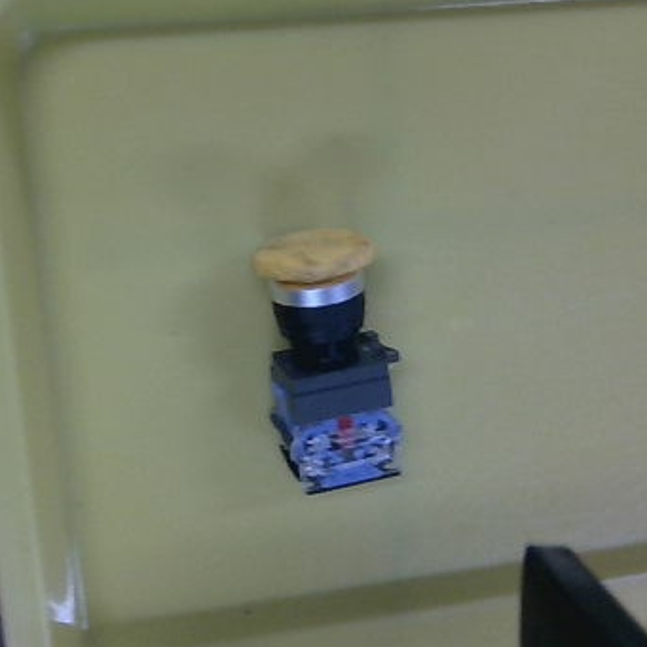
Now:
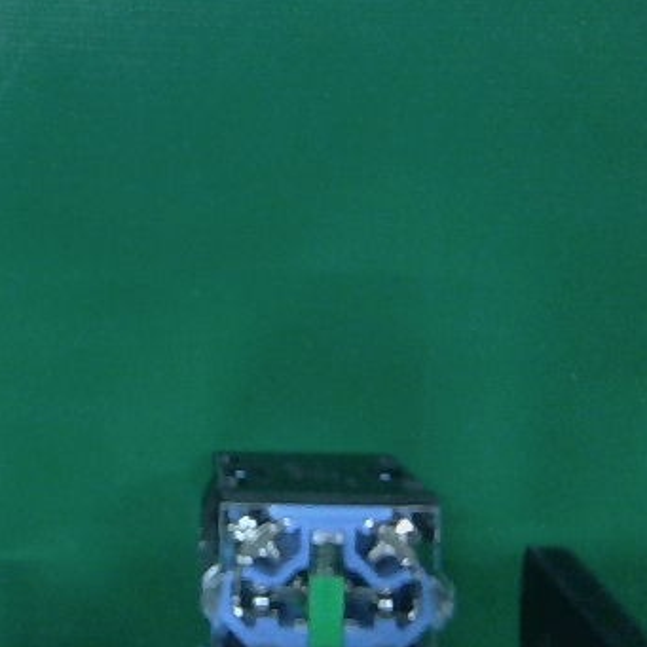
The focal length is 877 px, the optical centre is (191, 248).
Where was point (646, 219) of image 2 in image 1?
out of view
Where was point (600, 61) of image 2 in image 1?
out of view
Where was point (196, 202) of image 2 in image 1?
out of view
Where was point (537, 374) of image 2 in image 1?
out of view
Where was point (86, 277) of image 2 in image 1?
out of view
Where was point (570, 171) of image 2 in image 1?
out of view
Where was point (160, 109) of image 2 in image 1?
out of view
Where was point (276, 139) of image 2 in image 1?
out of view
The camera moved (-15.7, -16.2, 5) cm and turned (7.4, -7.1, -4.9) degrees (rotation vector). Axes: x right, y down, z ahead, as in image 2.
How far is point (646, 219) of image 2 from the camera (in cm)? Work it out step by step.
Match in image 1: out of view, so can't triangulate
Estimated depth ≈ 14.9 cm
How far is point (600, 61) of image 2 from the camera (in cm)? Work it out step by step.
Match in image 1: out of view, so can't triangulate
Estimated depth ≈ 14.8 cm
